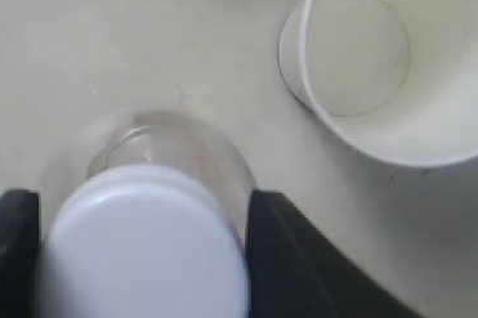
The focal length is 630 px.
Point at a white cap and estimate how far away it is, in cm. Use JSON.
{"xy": [123, 312], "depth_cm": 7.7}
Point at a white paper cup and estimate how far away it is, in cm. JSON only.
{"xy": [421, 39], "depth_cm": 25.3}
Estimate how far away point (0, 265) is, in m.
0.087
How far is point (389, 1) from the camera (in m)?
0.260
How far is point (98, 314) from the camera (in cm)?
7.6
